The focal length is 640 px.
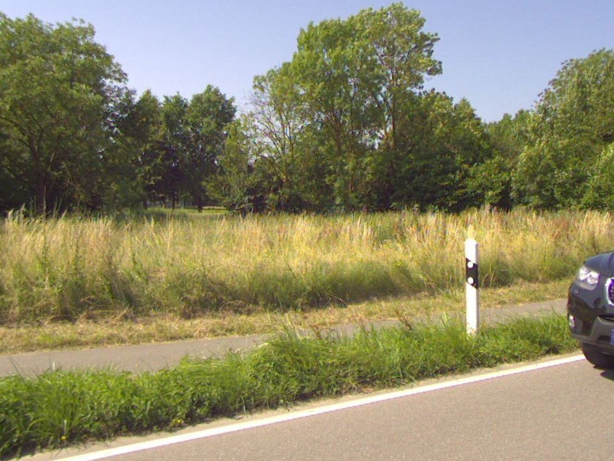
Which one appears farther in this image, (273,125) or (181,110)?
(181,110)

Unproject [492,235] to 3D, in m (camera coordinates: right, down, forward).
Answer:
(3.88, 0.09, 14.13)

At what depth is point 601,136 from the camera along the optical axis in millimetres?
47593

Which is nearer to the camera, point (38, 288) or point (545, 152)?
point (38, 288)

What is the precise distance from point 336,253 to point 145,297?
3.65 meters

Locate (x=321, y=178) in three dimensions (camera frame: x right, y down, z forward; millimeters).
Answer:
(1062, -4038, 52044)

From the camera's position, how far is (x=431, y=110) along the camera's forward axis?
47.7 meters

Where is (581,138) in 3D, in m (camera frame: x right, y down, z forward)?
(19.01, -6.23, 46.94)

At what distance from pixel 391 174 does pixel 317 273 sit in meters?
38.9

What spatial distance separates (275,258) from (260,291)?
0.79m

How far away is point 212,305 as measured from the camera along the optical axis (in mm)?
9797

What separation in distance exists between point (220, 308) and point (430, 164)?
3837 cm

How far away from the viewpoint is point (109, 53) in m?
43.7

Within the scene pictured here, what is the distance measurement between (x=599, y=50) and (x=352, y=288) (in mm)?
55590

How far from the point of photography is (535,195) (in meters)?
44.3

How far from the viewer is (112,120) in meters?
45.3

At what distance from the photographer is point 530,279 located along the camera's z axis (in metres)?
13.6

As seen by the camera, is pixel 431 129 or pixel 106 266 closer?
pixel 106 266

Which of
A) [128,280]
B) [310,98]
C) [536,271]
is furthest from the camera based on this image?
[310,98]

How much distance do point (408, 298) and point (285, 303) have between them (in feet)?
7.18

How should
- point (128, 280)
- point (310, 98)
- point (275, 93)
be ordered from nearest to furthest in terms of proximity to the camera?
point (128, 280)
point (275, 93)
point (310, 98)

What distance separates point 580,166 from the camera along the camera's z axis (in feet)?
156

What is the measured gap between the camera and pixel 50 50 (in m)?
40.7
